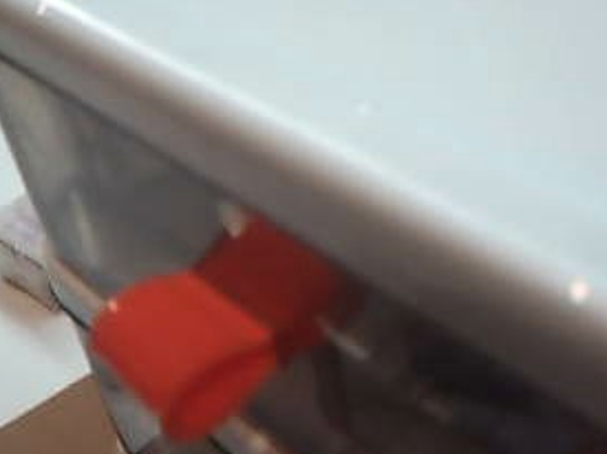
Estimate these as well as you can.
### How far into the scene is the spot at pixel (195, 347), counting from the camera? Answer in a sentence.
That's 10.2 centimetres.

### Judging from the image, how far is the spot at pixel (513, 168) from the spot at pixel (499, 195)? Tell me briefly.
Around 0.3 centimetres.

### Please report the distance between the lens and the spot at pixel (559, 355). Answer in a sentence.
That's 6.7 centimetres.

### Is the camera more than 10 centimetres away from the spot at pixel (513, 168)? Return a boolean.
False

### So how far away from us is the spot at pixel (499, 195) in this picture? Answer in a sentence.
That's 7.2 centimetres.

